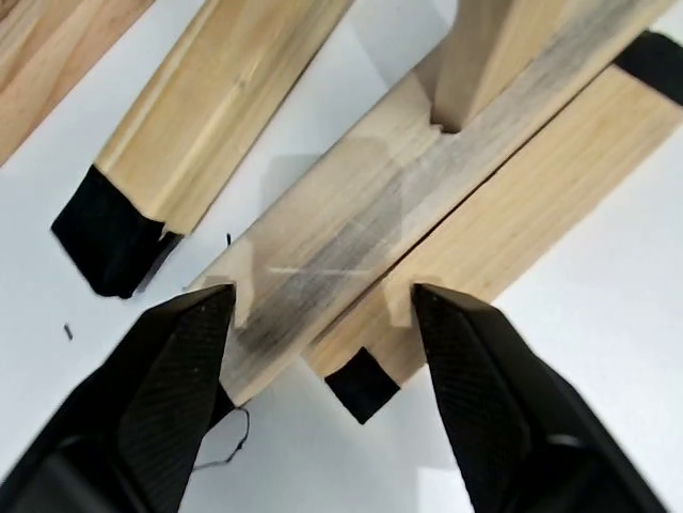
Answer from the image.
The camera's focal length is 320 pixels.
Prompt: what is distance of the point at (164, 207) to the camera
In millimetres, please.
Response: 116 mm

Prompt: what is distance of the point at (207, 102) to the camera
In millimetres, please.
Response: 114 mm

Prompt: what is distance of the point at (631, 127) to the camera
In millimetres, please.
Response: 95 mm

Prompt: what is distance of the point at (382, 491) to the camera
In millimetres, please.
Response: 101 mm

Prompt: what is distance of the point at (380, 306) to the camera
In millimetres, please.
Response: 102 mm

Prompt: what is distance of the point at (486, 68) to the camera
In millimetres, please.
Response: 80 mm

